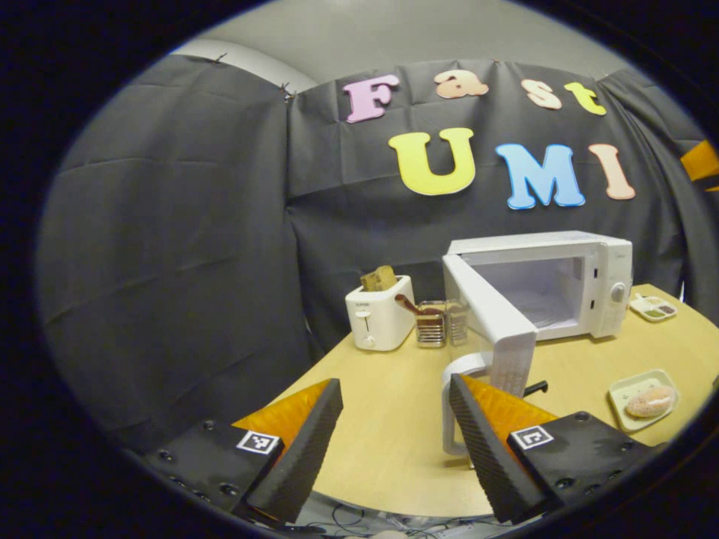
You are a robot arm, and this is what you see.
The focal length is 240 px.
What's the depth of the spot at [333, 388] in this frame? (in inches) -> about 5.2 inches
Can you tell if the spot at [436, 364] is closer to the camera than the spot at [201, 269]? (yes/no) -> yes
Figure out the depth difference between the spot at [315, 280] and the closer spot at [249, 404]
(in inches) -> about 12.5 inches
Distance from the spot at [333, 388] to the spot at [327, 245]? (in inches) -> about 36.1 inches
